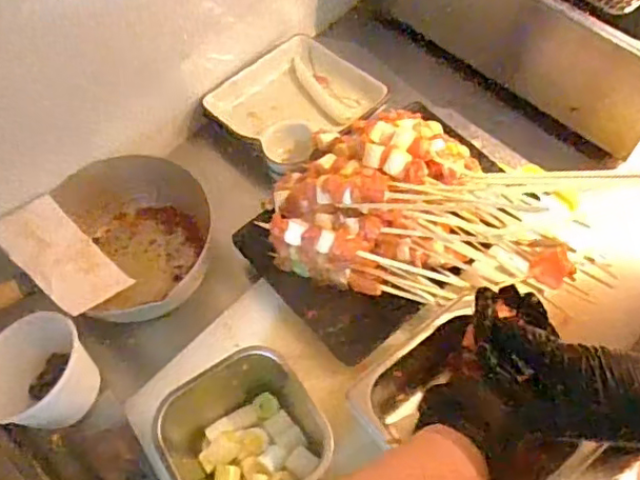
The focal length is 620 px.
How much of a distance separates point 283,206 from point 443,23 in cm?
37.0

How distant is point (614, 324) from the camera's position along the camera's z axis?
2.088 feet

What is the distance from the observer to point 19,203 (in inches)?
26.05

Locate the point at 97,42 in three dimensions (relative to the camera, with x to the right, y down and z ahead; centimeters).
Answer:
(-25.4, -22.5, 70.7)

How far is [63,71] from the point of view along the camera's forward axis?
68.1 cm

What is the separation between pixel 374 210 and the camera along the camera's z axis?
643 mm

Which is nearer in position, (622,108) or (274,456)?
(274,456)

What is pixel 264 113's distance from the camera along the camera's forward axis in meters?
0.817

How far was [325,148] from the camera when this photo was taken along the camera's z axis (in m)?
0.705

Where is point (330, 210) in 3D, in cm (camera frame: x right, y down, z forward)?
(1.1, -3.2, 65.4)

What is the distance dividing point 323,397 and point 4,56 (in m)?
0.471

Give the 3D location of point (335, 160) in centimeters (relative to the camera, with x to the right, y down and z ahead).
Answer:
(1.6, -8.6, 66.9)

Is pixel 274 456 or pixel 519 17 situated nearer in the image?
pixel 274 456

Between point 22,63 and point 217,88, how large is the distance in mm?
244

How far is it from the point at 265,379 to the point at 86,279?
0.705 ft

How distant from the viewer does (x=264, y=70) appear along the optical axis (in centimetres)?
82.9

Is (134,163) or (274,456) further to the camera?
(134,163)

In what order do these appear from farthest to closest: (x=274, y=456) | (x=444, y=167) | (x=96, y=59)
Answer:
(x=96, y=59) → (x=444, y=167) → (x=274, y=456)

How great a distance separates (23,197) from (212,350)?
0.857 ft

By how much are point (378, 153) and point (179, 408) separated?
0.323 m

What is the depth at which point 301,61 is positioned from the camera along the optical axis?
2.744 feet

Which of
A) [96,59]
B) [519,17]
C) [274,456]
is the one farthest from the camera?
[519,17]

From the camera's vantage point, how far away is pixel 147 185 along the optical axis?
2.522 feet
